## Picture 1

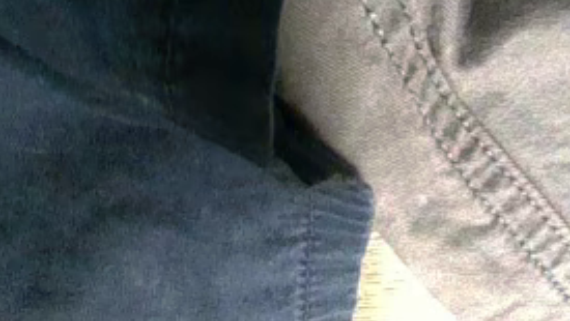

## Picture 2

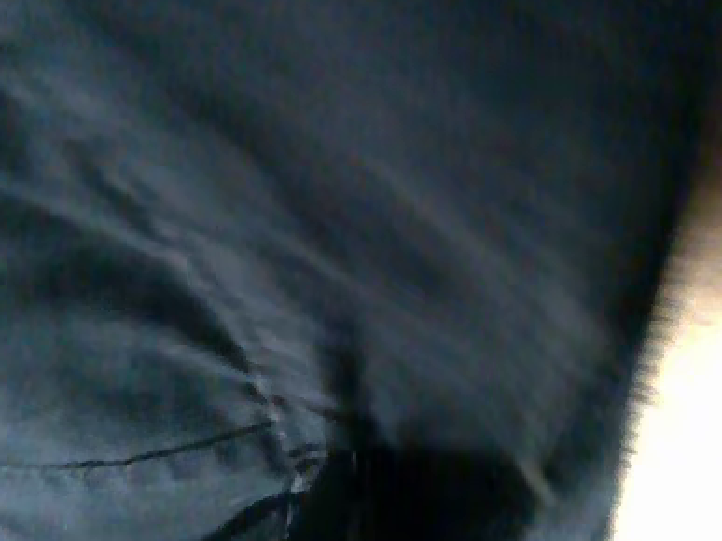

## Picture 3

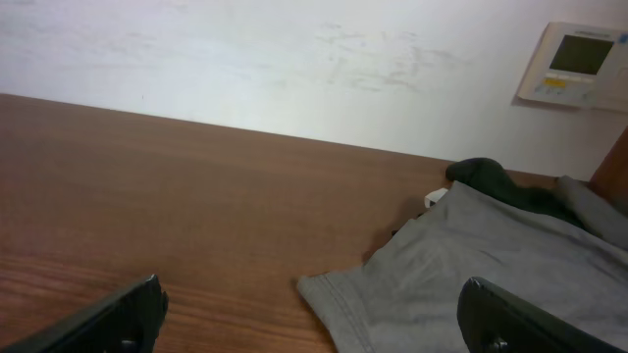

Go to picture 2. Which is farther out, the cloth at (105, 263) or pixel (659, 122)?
cloth at (105, 263)
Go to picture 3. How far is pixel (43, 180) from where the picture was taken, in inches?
15.9
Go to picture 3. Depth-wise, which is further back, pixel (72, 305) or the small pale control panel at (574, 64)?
small pale control panel at (574, 64)
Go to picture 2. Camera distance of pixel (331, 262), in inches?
3.7
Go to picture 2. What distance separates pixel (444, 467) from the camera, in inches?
3.8
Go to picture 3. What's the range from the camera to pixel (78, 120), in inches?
22.2
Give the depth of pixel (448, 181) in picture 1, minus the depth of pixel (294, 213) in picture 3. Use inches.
-11.1
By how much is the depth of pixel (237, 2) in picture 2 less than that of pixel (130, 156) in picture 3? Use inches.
15.9
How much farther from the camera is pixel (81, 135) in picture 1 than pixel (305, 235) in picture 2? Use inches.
1.6
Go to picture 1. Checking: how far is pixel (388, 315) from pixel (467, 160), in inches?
1.9
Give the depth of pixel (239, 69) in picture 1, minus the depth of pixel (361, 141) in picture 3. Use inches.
-20.3
